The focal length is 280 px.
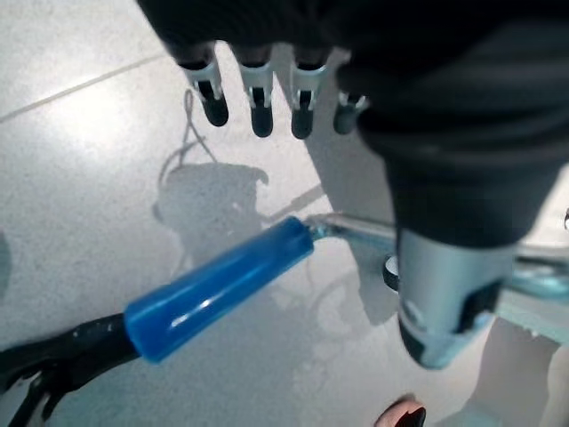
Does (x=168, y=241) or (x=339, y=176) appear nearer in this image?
(x=168, y=241)

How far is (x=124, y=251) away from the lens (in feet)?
1.357

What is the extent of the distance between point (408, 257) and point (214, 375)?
19.69 inches

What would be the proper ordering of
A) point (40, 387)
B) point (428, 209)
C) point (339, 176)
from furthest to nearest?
point (339, 176), point (40, 387), point (428, 209)

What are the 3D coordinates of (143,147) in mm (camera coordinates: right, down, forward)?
(-218, -123, 412)

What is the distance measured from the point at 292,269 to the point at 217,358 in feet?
0.674

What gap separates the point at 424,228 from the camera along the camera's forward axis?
75 millimetres

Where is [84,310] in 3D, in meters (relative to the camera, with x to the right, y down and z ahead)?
(-0.298, 0.116, 0.399)

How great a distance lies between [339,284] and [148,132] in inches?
17.52

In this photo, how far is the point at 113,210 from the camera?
40.4 cm

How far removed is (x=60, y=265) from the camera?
1.259ft

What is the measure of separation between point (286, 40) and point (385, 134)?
37mm

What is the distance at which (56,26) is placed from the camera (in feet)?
1.162

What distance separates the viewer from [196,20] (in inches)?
2.73

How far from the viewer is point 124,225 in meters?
0.411

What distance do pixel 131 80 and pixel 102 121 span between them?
0.072 m

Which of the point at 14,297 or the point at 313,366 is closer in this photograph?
the point at 14,297

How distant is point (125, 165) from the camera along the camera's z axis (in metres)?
0.405

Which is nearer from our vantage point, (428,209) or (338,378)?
(428,209)

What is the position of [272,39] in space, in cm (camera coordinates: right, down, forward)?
(-0.5, -5.0, 7.3)

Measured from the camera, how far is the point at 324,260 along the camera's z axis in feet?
1.849

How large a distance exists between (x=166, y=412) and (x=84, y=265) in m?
0.272

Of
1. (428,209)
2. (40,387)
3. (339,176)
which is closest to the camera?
(428,209)
